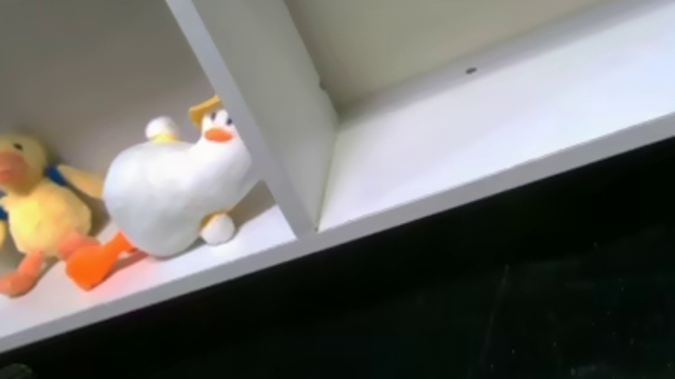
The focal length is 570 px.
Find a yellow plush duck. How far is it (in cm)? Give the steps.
Pixel: (40, 210)
Endpoints: (38, 278), (41, 145)
Size in pixels = √((41 − 38)² + (278 − 145)²) = 133 px
Physical size ≈ 11.3 cm
Depth = focal length × physical size ÷ size in pixels = 570 × 11.3 ÷ 133 = 48.4 cm
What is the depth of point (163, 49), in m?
0.451
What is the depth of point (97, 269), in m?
0.401
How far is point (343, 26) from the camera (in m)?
0.456
